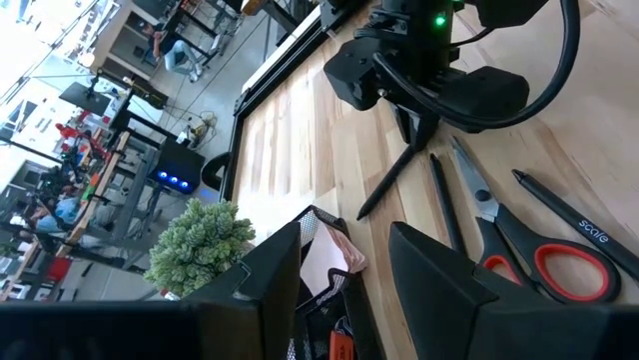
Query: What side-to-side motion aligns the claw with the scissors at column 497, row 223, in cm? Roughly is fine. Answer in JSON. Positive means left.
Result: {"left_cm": -13}
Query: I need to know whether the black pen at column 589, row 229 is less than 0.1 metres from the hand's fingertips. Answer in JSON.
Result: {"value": false}
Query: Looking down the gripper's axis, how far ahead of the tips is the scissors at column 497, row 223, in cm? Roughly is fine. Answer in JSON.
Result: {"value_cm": 14}
